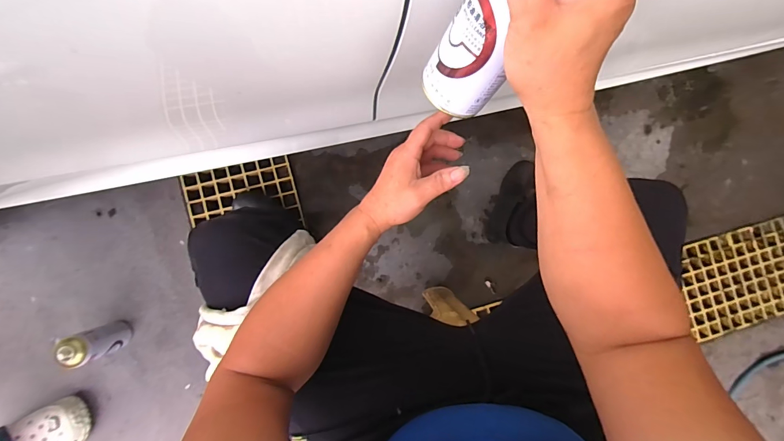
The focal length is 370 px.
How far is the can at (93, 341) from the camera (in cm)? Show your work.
Endpoints: (54, 357), (133, 331)
Physical size ≈ 16.3 cm
Size in pixels = sqrt((133 - 54)^2 + (357 - 331)^2) = 83 px
Distance from the camera = focal length * physical size / size in pixels = 370 * 16.3 / 83 = 72.7 cm
